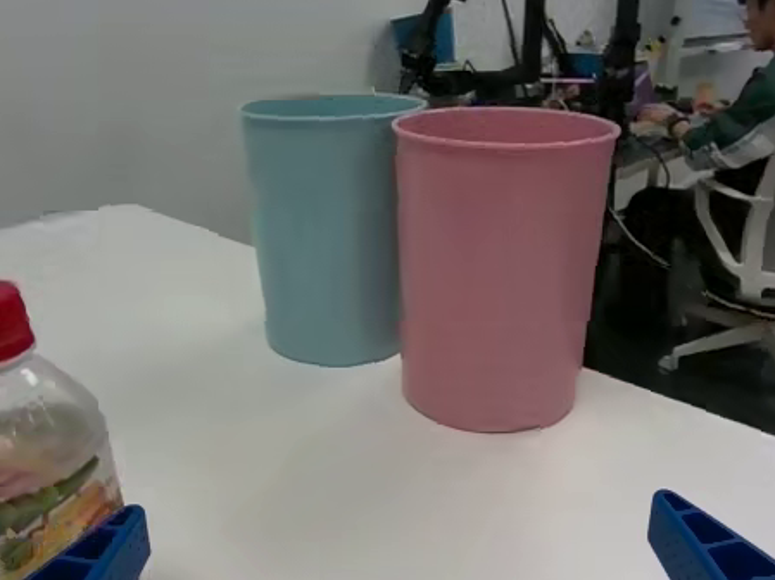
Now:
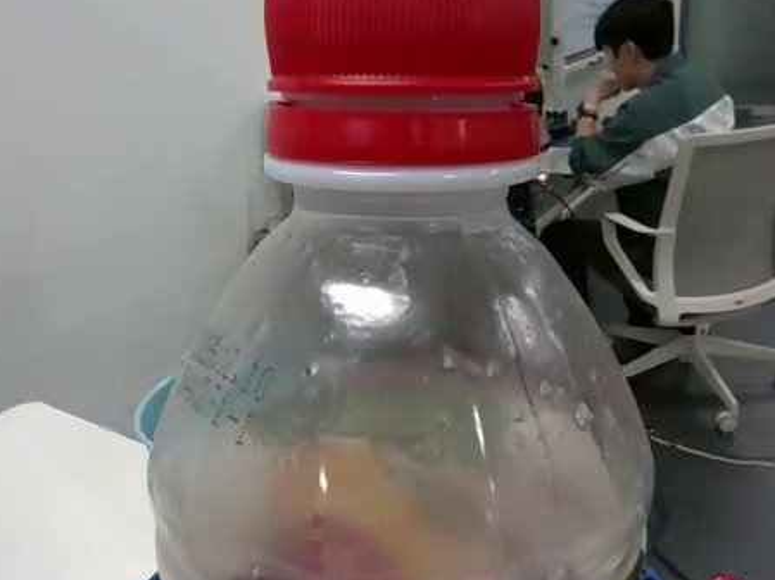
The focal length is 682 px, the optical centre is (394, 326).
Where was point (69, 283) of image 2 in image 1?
[173, 150]
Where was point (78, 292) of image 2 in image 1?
[179, 160]
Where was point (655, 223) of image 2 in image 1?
[752, 190]
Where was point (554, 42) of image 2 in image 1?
[676, 22]
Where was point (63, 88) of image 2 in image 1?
out of view
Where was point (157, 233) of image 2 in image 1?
hidden
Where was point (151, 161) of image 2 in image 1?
[265, 52]
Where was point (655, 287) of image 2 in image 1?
[741, 258]
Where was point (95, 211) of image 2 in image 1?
[207, 87]
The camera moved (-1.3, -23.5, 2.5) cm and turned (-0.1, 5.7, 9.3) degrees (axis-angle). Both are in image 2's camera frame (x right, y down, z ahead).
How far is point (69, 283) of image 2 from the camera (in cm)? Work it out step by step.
In image 1: (173, 150)
Lens distortion: small
Corrected for the turn = (173, 150) rotated by (0.1, -5.7, -9.3) degrees = (68, 187)
Disparity in y = 187 - 283 = -96 px
Pixels from centre = 187 - 326 = -139 px
Depth = (focal length × move down - pixels from centre × move ahead) / disparity = (682 × (-23.5) - (-139) × 2.5) / (-96) = (-16027 - (-347.5)) / (-96) = -15679.5 / (-96) = 163.3 cm
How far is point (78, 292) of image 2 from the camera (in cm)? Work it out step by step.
In image 1: (179, 160)
Lens distortion: small
Corrected for the turn = (179, 160) rotated by (0.1, -5.7, -9.3) degrees = (76, 196)
Disparity in y = 196 - 292 = -96 px
Pixels from centre = 196 - 326 = -130 px
Depth = (focal length × move down - pixels from centre × move ahead) / disparity = (682 × (-23.5) - (-130) × 2.5) / (-96) = (-16027 - (-325)) / (-96) = -15702 / (-96) = 163.6 cm
